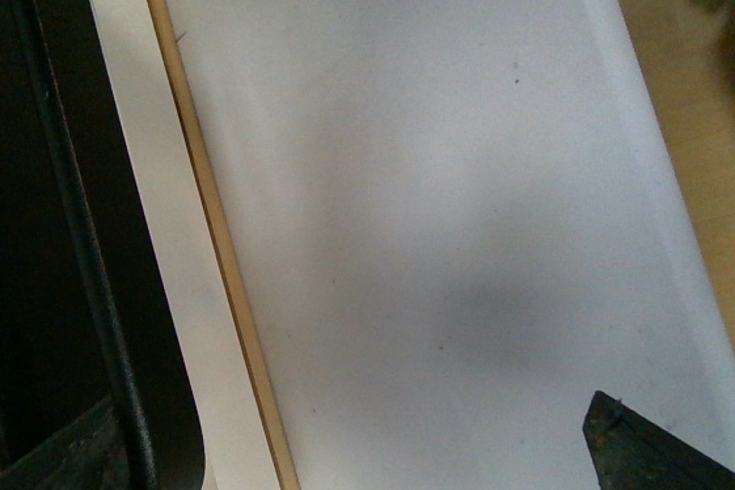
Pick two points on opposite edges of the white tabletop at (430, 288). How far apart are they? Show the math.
Physical span ≈ 17.9 cm
Edges: (256, 319), (696, 243)
Span in the image = sqrt((696 - 256)^2 + (319 - 243)^2) = 447 px
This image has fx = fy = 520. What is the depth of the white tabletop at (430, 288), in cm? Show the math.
Distance = focal length * physical span / span in the image = 520 * 17.9 / 447 = 20.8 cm
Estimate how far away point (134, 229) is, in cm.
9.6
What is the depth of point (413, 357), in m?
0.224
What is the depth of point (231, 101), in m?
0.247
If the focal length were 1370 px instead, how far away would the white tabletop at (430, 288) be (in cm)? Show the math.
Distance = focal length * physical span / span in the image = 1370 * 17.9 / 447 = 54.9 cm
